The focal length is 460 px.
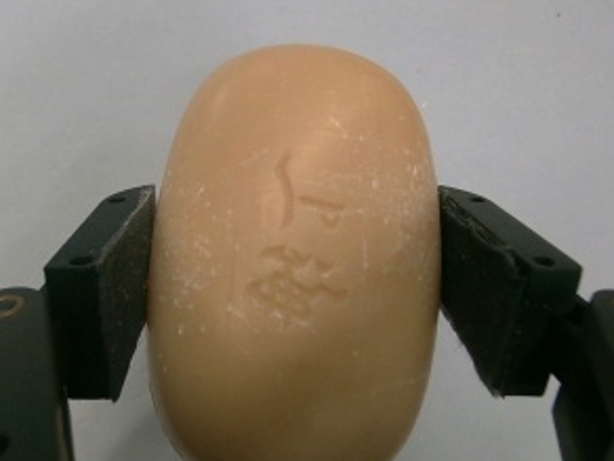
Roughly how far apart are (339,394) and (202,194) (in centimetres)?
4.2

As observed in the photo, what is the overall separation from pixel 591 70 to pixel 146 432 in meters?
0.205

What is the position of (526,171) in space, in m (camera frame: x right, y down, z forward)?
(0.077, -0.021, 0.170)

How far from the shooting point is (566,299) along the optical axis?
75 mm

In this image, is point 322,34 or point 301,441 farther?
point 322,34

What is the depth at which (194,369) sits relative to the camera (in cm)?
7.4

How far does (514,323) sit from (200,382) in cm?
5.2

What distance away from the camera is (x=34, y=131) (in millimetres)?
146

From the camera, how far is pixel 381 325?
0.262 feet

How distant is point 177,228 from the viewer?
0.265ft

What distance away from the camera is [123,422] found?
0.432 feet

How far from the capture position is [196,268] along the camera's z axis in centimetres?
7.7

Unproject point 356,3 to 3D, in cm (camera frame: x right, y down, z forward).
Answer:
(1.8, -8.7, 17.6)

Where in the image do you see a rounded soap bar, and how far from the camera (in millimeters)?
[295,262], 75 millimeters

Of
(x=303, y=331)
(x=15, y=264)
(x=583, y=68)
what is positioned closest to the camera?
(x=303, y=331)

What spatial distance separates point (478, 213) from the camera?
0.093 meters

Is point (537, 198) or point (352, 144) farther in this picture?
point (537, 198)

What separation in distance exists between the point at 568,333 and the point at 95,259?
7.5 centimetres
